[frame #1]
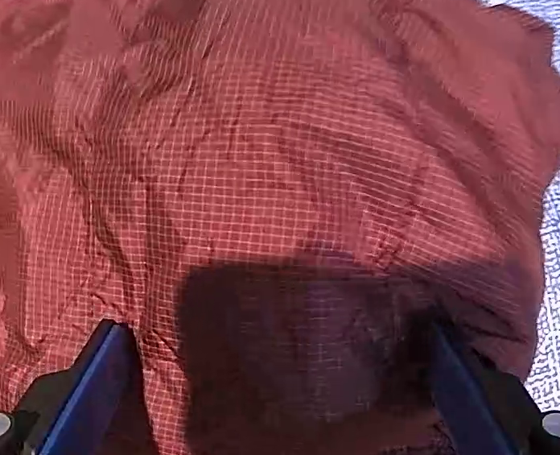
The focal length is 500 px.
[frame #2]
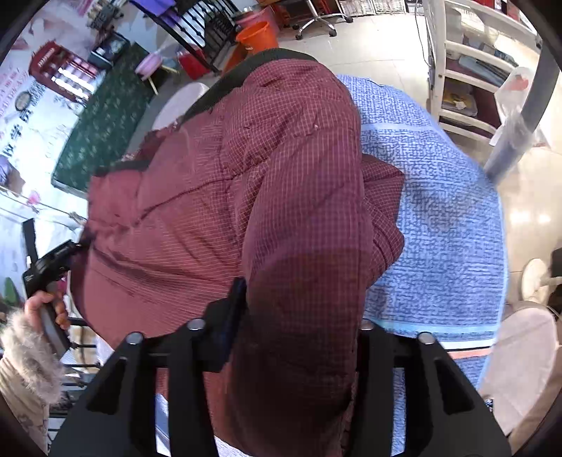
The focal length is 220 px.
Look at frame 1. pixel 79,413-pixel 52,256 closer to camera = Pixel 79,413
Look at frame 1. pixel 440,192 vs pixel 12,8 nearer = Pixel 440,192
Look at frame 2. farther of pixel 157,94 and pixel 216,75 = Pixel 157,94
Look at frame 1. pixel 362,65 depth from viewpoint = 129 mm
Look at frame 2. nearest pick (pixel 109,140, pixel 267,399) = Pixel 267,399
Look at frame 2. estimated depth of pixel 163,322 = 144 mm
